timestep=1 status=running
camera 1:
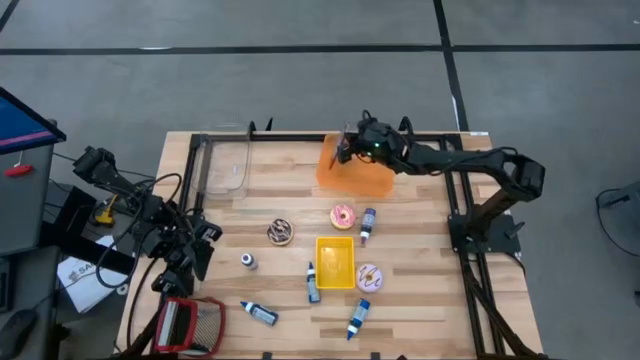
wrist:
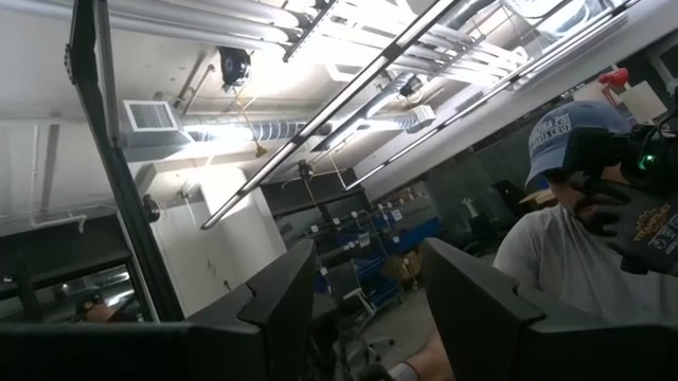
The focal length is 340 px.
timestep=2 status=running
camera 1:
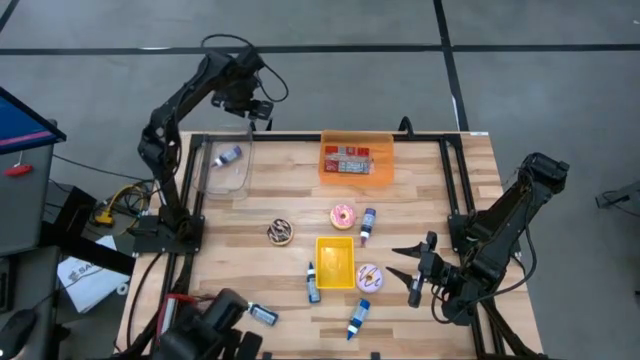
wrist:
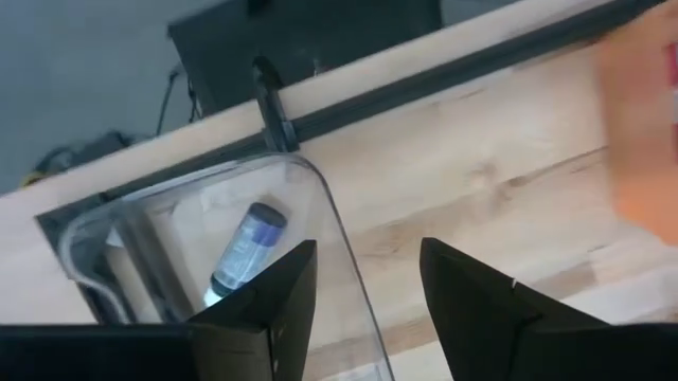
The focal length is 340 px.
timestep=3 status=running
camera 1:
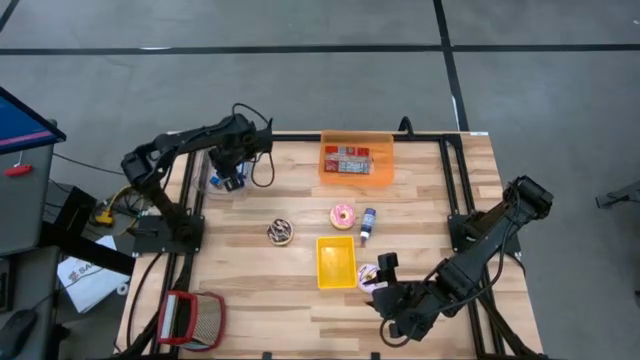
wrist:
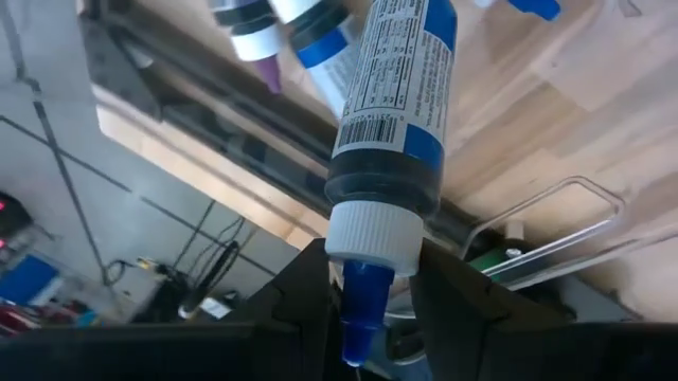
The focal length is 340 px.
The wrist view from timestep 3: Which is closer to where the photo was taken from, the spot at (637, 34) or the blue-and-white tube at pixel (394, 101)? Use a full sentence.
Comparing how far the spot at (637, 34) and the blue-and-white tube at pixel (394, 101) are from the camera, the nearer is the blue-and-white tube at pixel (394, 101).

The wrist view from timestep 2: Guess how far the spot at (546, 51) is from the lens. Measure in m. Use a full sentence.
The spot at (546, 51) appears at a camera distance of 0.3 m.

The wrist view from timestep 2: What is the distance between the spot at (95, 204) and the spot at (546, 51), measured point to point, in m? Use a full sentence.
The segment joining the spot at (95, 204) and the spot at (546, 51) has a length of 0.4 m.

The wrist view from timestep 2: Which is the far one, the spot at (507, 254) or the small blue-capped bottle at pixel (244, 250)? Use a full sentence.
Of the spot at (507, 254) and the small blue-capped bottle at pixel (244, 250), the one farther from the camera is the spot at (507, 254).

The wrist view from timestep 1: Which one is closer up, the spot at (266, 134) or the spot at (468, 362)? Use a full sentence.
Of the spot at (266, 134) and the spot at (468, 362), the shallower in depth is the spot at (468, 362).

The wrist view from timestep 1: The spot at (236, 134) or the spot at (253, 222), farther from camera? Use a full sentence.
Out of the spot at (236, 134) and the spot at (253, 222), the one further from the camera is the spot at (253, 222).

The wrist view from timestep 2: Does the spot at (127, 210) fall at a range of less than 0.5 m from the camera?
yes

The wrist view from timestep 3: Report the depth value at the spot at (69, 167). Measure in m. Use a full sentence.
Seen from the camera, the spot at (69, 167) lies at a depth of 2.5 m.

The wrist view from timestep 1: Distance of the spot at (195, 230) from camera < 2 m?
no

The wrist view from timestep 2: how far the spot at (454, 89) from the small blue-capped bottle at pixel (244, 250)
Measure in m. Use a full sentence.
Measured in 3D, the distance from the spot at (454, 89) to the small blue-capped bottle at pixel (244, 250) is 0.2 m.

